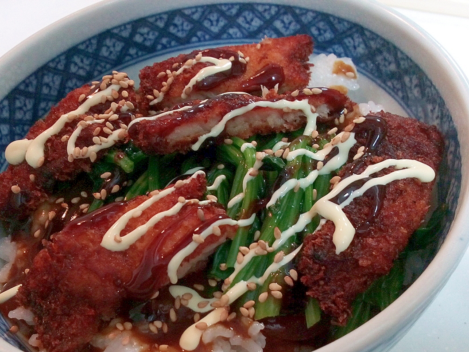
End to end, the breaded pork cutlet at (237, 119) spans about 3 inches.
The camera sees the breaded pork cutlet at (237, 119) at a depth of 7 inches.
